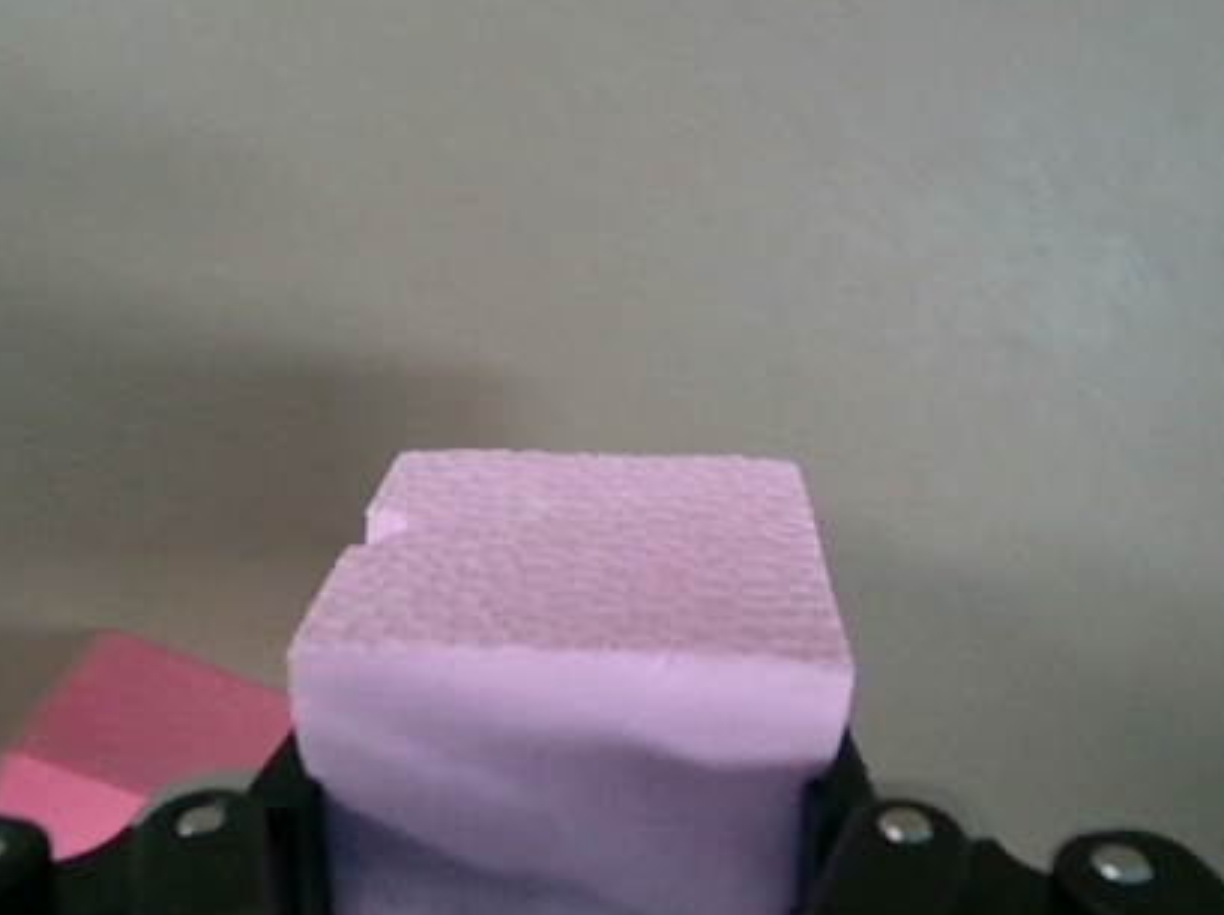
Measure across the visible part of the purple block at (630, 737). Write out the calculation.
Real size ≈ 6.0 cm
Edge pixels: (300, 737), (839, 737)
Apparent size = 839 − 300 = 539 px
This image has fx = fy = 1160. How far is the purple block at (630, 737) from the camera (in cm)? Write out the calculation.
Distance = focal length × real size / apparent size = 1160 × 6.0 / 539 = 12.9 cm
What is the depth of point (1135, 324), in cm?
29.8
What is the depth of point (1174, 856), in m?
0.106
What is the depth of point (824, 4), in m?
0.278
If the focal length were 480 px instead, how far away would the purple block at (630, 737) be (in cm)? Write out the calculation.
Distance = focal length × real size / apparent size = 480 × 6.0 / 539 = 5.3 cm
